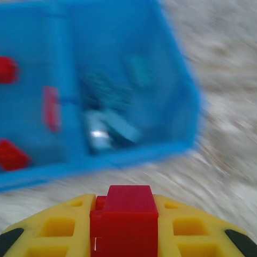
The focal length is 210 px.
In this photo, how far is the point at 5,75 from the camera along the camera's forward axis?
0.336m

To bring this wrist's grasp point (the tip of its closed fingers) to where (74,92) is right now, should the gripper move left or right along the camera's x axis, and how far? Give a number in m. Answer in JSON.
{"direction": "left", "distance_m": 0.058}

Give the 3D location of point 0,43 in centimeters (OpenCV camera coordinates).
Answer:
(-20.0, -13.3, 31.8)

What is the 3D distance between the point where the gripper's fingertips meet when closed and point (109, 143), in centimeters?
19.8

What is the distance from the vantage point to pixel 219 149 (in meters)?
0.338

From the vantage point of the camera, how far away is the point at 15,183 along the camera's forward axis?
0.249m

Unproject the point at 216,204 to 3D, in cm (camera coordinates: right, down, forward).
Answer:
(12.6, 10.8, 30.3)

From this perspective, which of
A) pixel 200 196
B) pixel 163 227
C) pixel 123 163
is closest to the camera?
pixel 163 227

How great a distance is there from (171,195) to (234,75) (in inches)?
10.33

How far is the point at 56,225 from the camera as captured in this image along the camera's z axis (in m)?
0.065

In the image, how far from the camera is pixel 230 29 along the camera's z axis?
44.5 centimetres

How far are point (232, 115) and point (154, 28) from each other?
0.196 meters

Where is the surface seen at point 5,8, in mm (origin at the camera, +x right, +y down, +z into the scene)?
(-168, -164, 277)

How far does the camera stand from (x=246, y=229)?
0.958 feet

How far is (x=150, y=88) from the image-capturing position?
0.364 meters

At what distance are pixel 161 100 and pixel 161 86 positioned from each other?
0.95 inches

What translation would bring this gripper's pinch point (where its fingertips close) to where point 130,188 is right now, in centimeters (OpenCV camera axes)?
(0.3, -1.2, -1.2)

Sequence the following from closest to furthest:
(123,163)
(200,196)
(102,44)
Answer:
(123,163) < (200,196) < (102,44)

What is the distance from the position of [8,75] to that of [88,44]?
0.142 m

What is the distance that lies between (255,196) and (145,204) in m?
0.313

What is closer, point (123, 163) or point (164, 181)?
point (123, 163)

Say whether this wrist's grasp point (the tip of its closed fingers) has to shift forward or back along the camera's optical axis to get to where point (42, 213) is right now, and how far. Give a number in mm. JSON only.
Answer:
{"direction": "back", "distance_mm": 23}

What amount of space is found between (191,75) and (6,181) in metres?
0.251

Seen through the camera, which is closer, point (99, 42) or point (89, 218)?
point (89, 218)

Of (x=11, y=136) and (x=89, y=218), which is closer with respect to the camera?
(x=89, y=218)

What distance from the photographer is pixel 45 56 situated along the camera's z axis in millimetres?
360

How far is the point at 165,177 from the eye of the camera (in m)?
0.313
